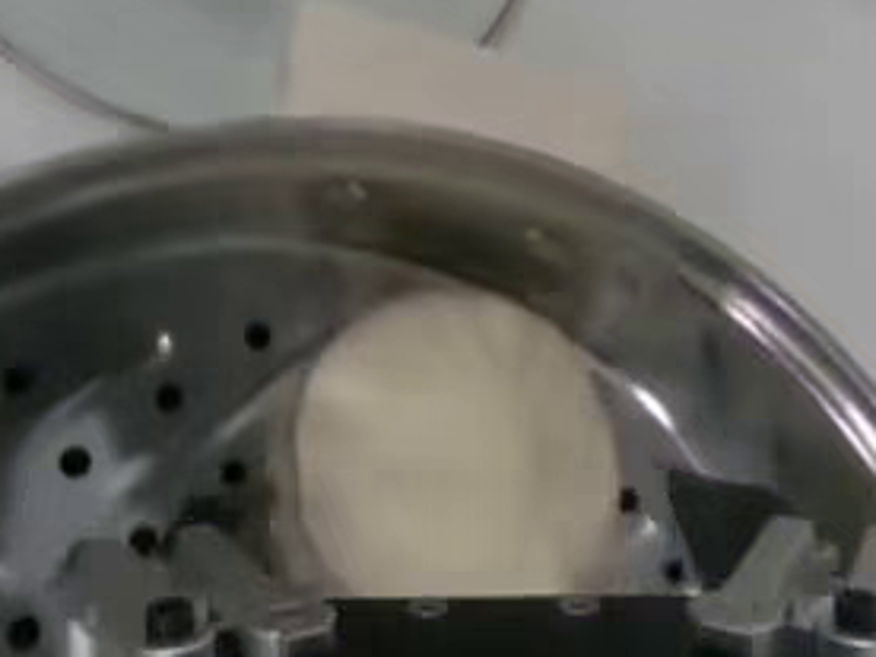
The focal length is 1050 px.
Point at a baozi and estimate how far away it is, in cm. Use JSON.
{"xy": [445, 439], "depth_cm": 22.5}
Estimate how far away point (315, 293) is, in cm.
25.4
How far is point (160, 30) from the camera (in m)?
0.412
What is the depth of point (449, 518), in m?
0.237
